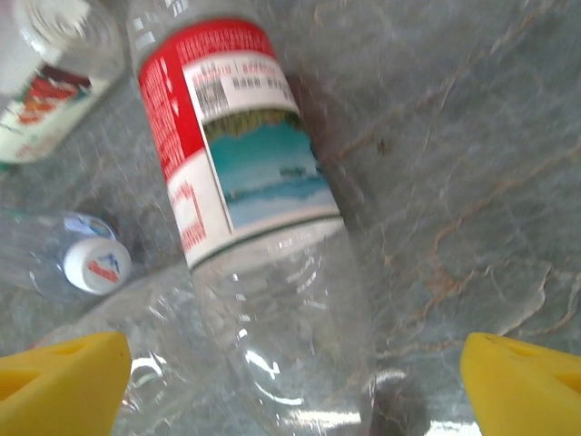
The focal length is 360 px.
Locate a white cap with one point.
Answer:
(95, 265)

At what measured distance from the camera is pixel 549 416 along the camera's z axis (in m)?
0.063

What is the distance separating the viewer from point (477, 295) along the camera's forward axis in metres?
0.133

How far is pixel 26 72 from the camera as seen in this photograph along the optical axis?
20.1 centimetres

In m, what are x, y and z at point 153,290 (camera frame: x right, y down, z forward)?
(-0.085, 0.045, 0.214)

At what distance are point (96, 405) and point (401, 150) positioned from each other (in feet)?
0.440

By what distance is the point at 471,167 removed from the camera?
136mm

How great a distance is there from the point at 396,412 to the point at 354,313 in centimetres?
4.5

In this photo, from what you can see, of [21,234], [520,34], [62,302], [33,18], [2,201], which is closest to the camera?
[520,34]

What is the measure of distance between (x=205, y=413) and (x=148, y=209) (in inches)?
5.04

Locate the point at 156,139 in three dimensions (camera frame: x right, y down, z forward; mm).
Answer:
(-57, -31, 146)

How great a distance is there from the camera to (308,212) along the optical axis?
124 mm

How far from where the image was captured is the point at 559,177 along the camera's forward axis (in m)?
0.121

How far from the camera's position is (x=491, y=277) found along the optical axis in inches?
5.15

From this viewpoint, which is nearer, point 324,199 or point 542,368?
point 542,368

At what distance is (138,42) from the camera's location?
152 millimetres

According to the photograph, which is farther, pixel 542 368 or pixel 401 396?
pixel 401 396

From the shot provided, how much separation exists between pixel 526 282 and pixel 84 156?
0.293m
